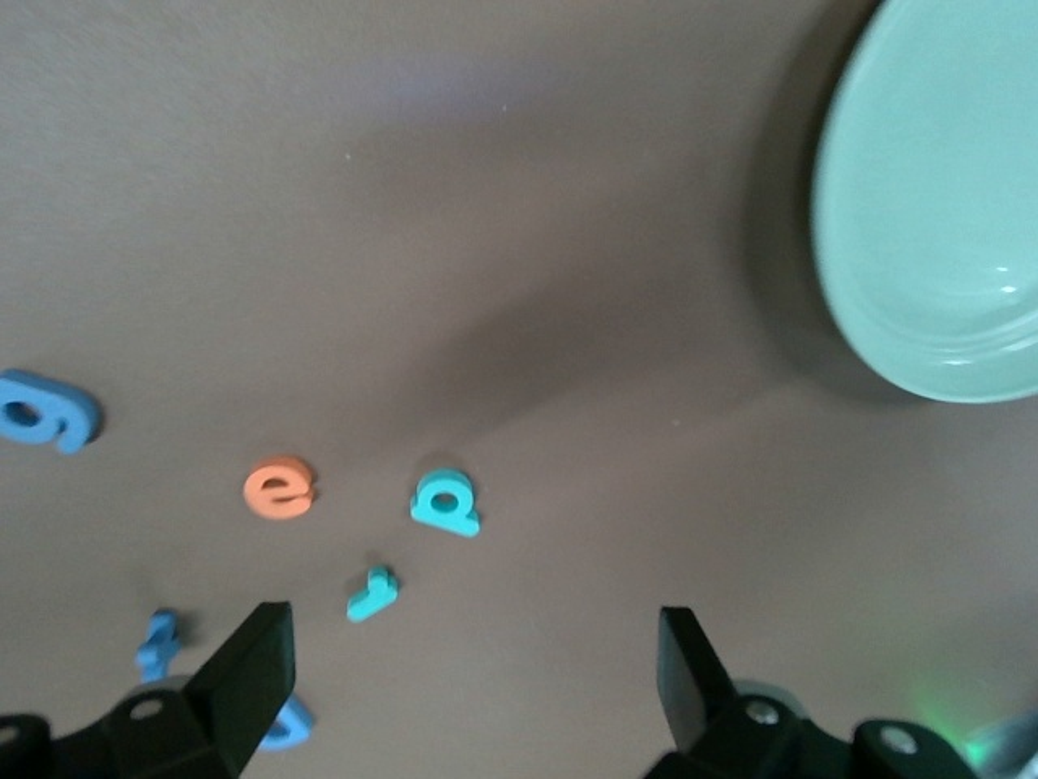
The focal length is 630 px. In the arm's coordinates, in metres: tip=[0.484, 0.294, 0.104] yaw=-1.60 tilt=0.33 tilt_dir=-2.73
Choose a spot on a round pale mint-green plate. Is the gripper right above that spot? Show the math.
Round pale mint-green plate: pixel (925, 198)
Where the gripper would land: (455, 430)
Error right in the picture ≈ 0.187 m
Error up in the picture ≈ 0.092 m
Picture right, in the arm's axes = (cos(yaw), sin(yaw)) = (cos(-1.60), sin(-1.60)) = (-0.029, -1.000)
Picture up, in the arm's axes = (-sin(yaw), cos(yaw)) = (1.000, -0.029)
Move = error right × picture right + error up × picture up = 0.187 × (-0.029, -1.000) + 0.092 × (1.000, -0.029) = (0.087, -0.190) m
Target = tip + move = (0.484, 0.294) + (0.087, -0.190) = (0.571, 0.104) m
Distance to move = √(0.087² + (-0.190)²) = 0.209 m
Lined up (within 0.02 m)? 0.209 ≥ 0.02, so no
